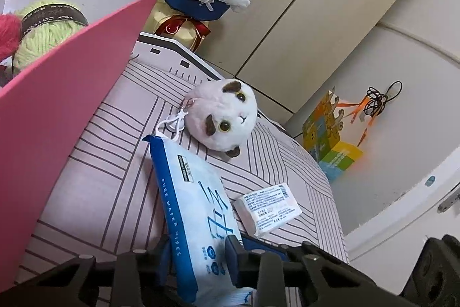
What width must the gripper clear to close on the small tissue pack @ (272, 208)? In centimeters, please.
about 4.2 cm
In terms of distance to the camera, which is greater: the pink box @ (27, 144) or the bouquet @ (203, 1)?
the bouquet
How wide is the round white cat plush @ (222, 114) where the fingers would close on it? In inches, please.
about 3.0 in
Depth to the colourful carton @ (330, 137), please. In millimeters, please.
about 647 mm
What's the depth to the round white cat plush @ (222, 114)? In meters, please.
about 0.221 m
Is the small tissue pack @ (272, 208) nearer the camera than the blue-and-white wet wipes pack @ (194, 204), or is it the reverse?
the blue-and-white wet wipes pack
